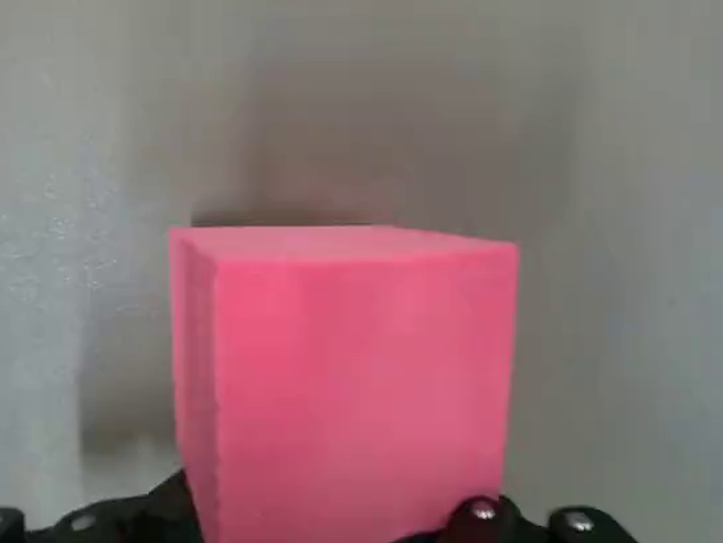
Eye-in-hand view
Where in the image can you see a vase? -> Can't see any vase.
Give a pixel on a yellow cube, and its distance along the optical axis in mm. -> Not in view.
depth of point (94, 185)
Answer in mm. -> About 133 mm.
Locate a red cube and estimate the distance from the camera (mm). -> (350, 402), 92 mm
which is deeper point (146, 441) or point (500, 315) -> Point (146, 441).
